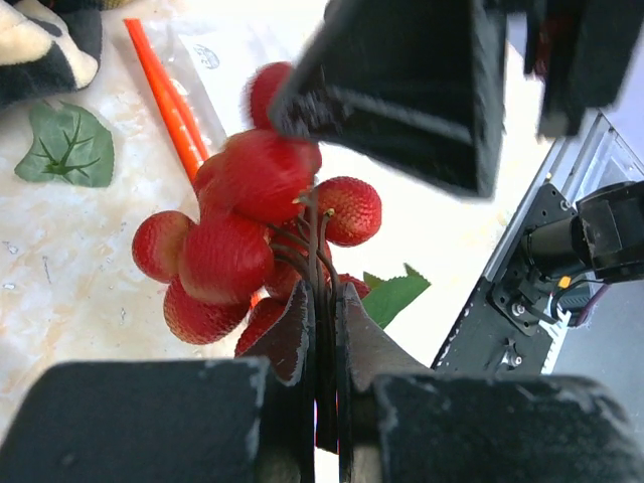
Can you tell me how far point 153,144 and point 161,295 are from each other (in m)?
0.119

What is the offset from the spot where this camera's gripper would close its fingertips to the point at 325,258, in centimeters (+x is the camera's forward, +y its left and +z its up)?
(0.2, 0.2, 1.3)

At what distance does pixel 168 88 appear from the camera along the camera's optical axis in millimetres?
311

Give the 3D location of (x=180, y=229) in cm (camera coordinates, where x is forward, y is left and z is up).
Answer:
(18.4, 6.9, 0.6)

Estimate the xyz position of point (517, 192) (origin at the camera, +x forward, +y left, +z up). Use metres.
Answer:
(0.482, -0.235, 0.061)

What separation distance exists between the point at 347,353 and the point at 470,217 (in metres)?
0.390

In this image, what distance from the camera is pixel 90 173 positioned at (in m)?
0.280

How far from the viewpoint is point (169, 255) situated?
178 mm

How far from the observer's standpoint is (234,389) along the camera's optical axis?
3.3 cm

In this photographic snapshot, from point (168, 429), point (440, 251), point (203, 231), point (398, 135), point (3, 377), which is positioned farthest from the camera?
point (440, 251)

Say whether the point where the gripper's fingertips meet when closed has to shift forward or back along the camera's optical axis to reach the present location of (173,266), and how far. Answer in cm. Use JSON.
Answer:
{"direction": "forward", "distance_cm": 2.9}

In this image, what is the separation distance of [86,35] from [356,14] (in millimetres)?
287

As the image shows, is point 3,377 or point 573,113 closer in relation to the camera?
point 573,113

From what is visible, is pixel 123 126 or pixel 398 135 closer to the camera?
pixel 398 135

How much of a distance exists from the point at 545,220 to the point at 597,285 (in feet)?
0.303

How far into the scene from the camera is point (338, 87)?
0.112 metres

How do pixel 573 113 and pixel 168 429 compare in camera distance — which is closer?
pixel 168 429

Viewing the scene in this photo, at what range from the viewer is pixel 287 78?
0.118 meters

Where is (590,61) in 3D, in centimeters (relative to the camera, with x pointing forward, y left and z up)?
(8.5, -5.7, 3.9)

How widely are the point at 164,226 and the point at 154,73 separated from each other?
0.622 ft

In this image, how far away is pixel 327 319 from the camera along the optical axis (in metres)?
0.108

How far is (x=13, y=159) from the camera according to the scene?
0.868ft

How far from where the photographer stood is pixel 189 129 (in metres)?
0.313

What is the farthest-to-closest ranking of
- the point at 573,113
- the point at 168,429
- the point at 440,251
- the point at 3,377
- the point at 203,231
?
the point at 440,251, the point at 3,377, the point at 203,231, the point at 573,113, the point at 168,429

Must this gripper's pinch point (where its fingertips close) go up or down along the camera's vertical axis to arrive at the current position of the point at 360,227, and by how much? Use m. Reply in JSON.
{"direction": "up", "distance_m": 0.026}

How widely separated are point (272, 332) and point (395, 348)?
0.100 feet

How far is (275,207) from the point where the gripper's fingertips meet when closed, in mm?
38
